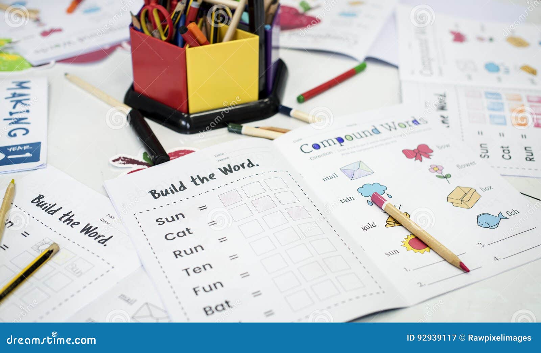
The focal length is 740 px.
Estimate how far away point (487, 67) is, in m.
0.862
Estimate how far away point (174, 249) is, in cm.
61.1
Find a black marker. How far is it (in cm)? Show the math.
Location: (147, 137)
Edge pixels: (130, 110), (163, 162)
Span in the image = sqrt((163 - 130)^2 + (162 - 110)^2) = 62 px
Actual span ≈ 5.9 cm
Depth = focal length * actual span / span in the image = 740 * 5.9 / 62 = 70.4 cm
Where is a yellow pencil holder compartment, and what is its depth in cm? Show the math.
Location: (223, 72)
Edge pixels: (188, 108), (256, 36)
Span in the image = sqrt((256 - 188)^2 + (108 - 36)^2) = 99 px
Actual span ≈ 9.7 cm
Depth = focal length * actual span / span in the image = 740 * 9.7 / 99 = 72.5 cm
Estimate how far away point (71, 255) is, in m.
0.611
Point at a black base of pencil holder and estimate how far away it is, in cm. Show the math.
Location: (213, 114)
Edge pixels: (127, 104), (281, 100)
Span in the image = sqrt((281 - 127)^2 + (104 - 100)^2) = 154 px
Actual span ≈ 15.6 cm
Depth = focal length * actual span / span in the image = 740 * 15.6 / 154 = 75.0 cm
